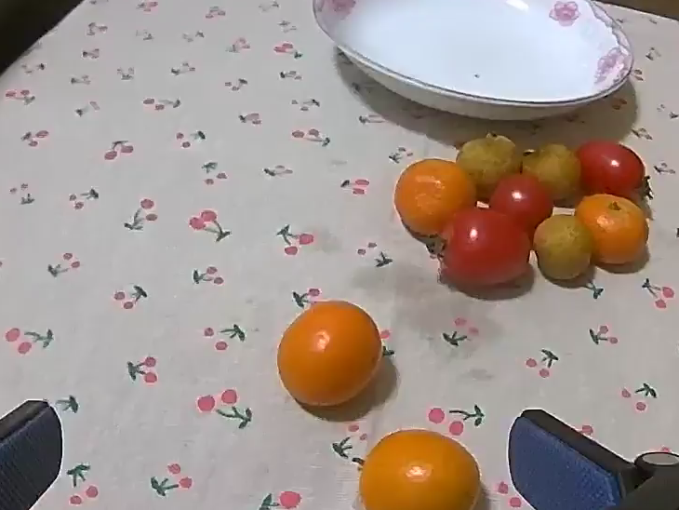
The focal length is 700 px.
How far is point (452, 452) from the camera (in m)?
0.19
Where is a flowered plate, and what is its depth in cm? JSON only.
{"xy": [475, 37], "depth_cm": 40.3}
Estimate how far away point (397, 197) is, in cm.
28.6
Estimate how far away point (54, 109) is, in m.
0.35
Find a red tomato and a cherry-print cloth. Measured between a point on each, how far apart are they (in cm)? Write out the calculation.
Red tomato: pixel (485, 251), depth ≈ 25.8 cm
Cherry-print cloth: pixel (108, 243), depth ≈ 28.5 cm
Difference in the image plane ≈ 15.1 cm
Depth difference = 28.5 − 25.8 = 2.7 cm
Straight-line distance = √(difference in the image plane² + depth difference²) = √(15.1² + 2.7²) = 15.3 cm
